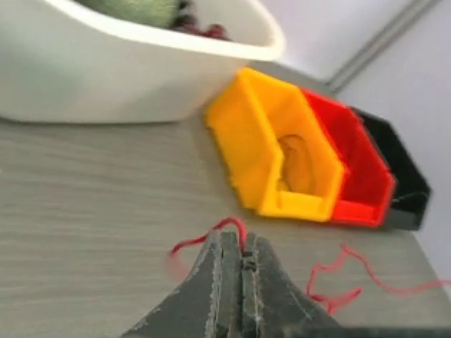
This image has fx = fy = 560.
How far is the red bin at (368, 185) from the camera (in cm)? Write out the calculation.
True size: about 17.9 cm
Edges: (342, 104), (367, 225)
Apparent size = sqrt((367 - 342)^2 + (225 - 104)^2) = 124 px
Distance from the camera = focal length * true size / apparent size = 560 * 17.9 / 124 = 80.8 cm
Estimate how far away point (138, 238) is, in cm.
49.5
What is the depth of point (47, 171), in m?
0.471
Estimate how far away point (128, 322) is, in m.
0.434
